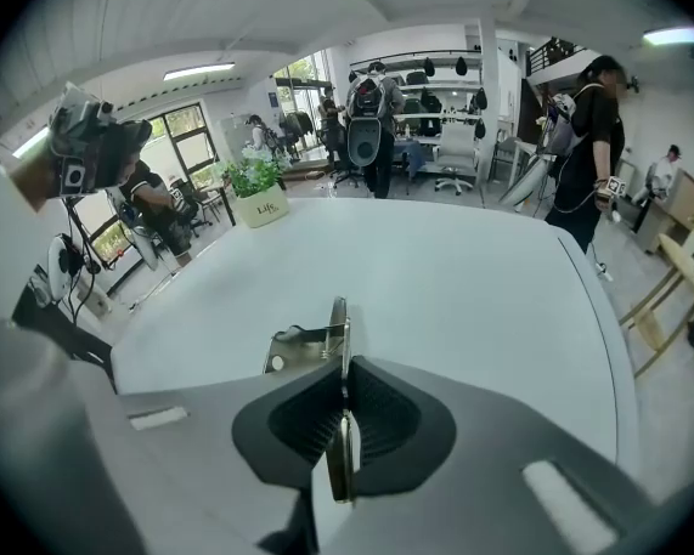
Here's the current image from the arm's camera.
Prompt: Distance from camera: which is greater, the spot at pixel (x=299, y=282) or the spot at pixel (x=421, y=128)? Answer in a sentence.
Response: The spot at pixel (x=421, y=128) sits farther back.

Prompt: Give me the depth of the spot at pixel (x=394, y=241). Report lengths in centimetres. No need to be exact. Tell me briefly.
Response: Somewhere near 29 centimetres.

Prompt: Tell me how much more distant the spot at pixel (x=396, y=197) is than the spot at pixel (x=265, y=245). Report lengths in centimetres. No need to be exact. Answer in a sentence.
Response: It's 183 centimetres farther away.

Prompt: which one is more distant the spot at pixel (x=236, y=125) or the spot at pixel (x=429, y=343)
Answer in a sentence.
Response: It's the spot at pixel (x=236, y=125).

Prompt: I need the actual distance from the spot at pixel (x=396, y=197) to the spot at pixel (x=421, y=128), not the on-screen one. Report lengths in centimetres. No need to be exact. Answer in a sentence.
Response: I'd say 219 centimetres.

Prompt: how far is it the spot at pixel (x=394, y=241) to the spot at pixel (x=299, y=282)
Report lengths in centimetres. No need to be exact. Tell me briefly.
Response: About 16 centimetres apart.

